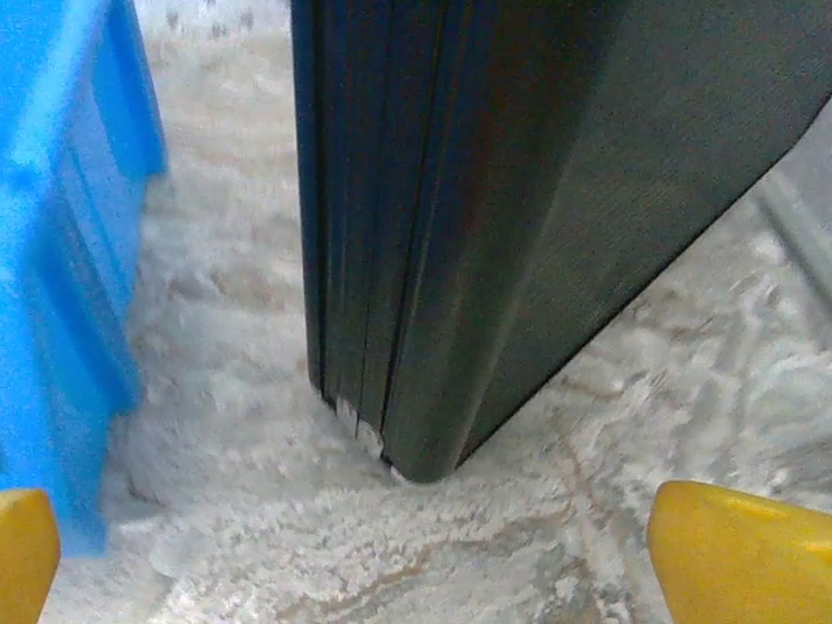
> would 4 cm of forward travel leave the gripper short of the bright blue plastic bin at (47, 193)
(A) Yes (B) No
(A) Yes
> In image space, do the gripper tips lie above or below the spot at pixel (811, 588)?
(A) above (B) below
(A) above
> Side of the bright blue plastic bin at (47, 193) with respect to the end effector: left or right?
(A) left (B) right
(A) left
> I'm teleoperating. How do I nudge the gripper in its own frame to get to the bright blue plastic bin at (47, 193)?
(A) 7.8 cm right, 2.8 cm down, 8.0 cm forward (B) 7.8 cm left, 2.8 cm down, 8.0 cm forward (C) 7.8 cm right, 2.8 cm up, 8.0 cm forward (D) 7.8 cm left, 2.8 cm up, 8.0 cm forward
(D) 7.8 cm left, 2.8 cm up, 8.0 cm forward
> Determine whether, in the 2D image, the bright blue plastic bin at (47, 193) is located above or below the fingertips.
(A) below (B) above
(B) above
